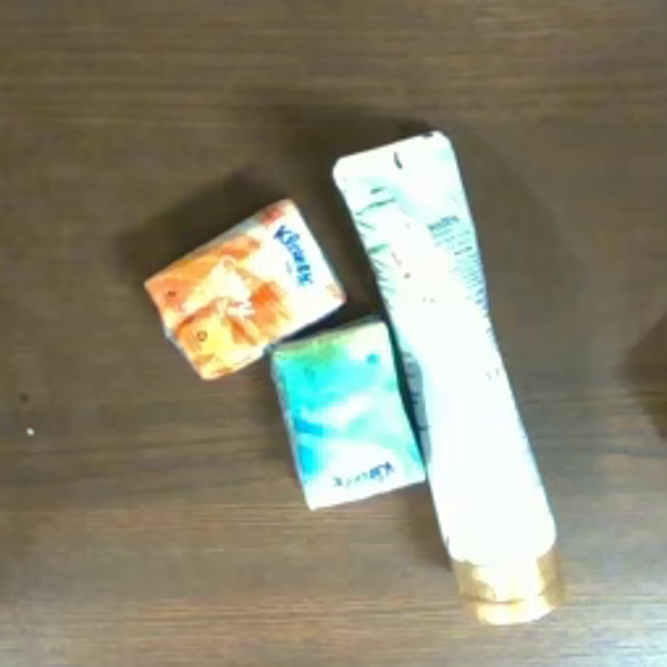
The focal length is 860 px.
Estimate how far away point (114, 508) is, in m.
0.397
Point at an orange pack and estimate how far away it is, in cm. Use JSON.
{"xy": [250, 287], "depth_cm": 37.3}
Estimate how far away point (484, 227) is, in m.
0.400
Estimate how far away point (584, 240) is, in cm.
40.2
